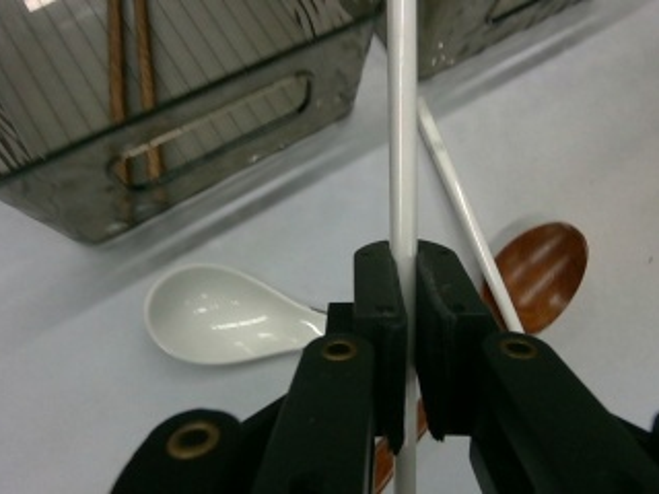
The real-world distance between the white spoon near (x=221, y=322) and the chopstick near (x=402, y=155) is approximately 14.4 cm.
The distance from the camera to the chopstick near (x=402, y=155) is 8.9 cm.
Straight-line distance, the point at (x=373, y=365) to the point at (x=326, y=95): 15.8 cm.
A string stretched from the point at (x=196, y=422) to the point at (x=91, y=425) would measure 16.4 cm.
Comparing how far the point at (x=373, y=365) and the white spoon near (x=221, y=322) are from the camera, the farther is the white spoon near (x=221, y=322).
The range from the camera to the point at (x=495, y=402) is 6.3 cm.
